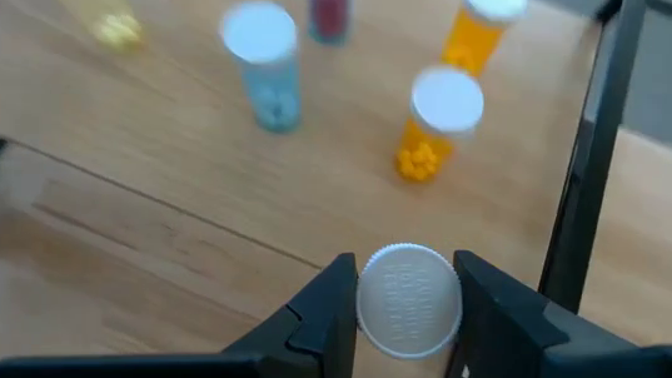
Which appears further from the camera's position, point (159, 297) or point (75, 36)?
point (159, 297)

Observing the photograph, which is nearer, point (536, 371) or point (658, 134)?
point (536, 371)

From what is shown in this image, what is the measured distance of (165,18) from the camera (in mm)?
232

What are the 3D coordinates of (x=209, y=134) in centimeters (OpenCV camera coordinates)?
(-6.2, -2.7, 20.8)

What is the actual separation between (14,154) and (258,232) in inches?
11.49

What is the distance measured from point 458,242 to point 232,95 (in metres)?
0.136

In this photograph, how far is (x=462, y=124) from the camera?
14.2 centimetres

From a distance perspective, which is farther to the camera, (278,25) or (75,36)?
(75,36)

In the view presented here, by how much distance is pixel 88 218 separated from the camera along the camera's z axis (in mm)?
345

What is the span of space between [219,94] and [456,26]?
121mm

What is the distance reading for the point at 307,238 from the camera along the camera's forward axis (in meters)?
0.192

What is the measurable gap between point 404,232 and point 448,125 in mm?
67

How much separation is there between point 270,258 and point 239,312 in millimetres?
48

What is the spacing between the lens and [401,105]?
21.5 centimetres

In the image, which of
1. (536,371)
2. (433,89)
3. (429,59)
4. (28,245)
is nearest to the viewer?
(536,371)

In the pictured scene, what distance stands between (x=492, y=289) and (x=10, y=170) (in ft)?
1.347

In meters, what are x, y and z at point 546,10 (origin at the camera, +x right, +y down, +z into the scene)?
(0.127, -0.108, 0.237)

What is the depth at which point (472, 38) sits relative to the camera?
17.4 centimetres

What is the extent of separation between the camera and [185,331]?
1.045 feet

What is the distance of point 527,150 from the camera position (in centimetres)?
20.8

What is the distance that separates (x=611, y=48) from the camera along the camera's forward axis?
19.0cm

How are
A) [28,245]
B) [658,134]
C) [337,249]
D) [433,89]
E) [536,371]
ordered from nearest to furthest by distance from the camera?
1. [536,371]
2. [433,89]
3. [337,249]
4. [28,245]
5. [658,134]

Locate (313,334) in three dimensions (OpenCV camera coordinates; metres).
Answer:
(-0.003, 0.023, 0.064)
